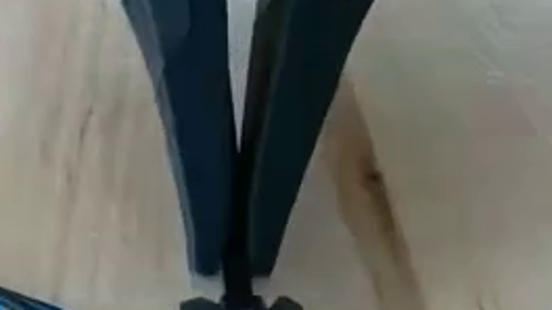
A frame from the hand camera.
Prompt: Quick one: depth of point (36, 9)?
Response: 17.1 centimeters

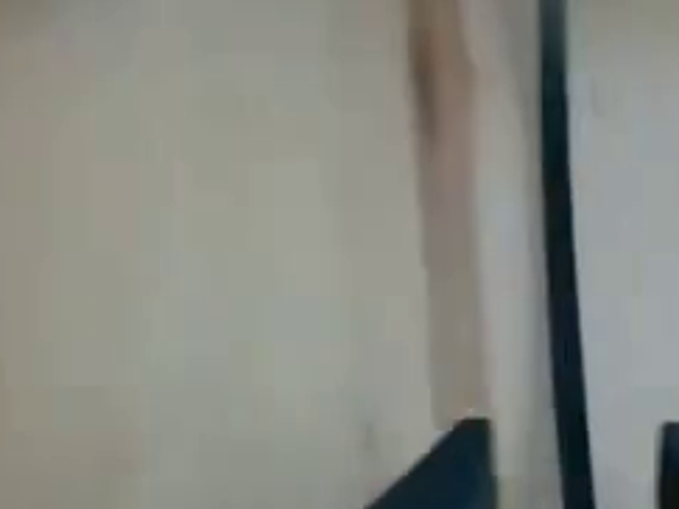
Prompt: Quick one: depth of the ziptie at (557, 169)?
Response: 14.6 centimeters

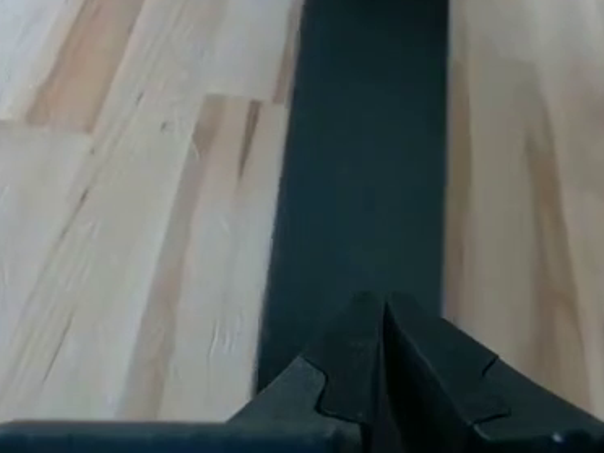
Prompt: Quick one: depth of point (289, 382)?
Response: 6.7 centimeters

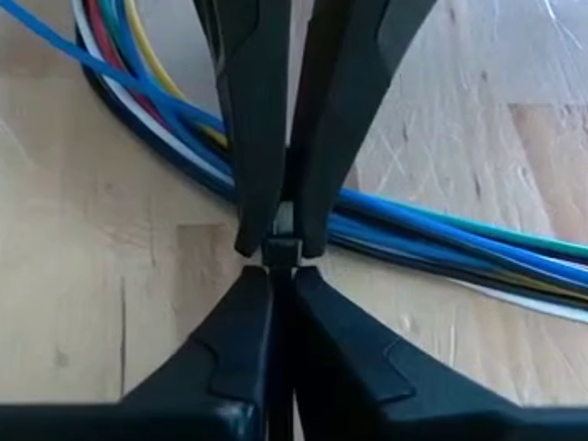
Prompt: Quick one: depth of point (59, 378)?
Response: 9.9 centimeters

